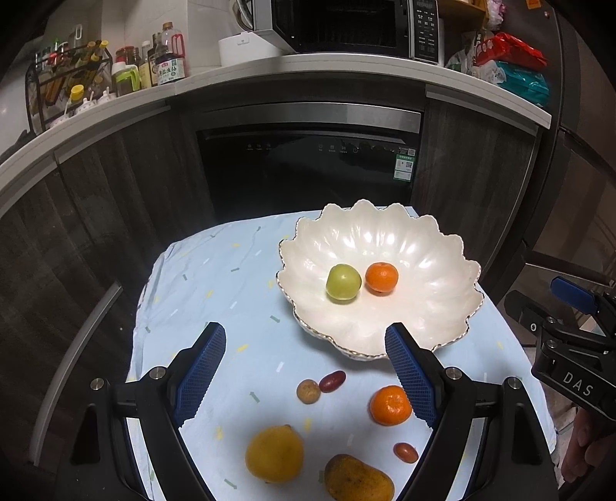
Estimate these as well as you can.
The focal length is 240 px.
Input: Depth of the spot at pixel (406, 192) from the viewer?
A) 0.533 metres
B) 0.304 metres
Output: A)
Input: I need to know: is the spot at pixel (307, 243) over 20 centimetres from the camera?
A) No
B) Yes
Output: B)
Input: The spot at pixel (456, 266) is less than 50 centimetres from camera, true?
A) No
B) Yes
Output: B)
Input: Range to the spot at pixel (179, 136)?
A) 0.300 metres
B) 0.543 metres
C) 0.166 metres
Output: B)
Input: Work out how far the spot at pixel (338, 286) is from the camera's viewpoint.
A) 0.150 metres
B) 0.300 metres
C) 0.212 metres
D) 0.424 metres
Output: B)
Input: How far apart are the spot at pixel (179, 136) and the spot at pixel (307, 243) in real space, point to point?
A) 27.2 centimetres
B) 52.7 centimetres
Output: B)
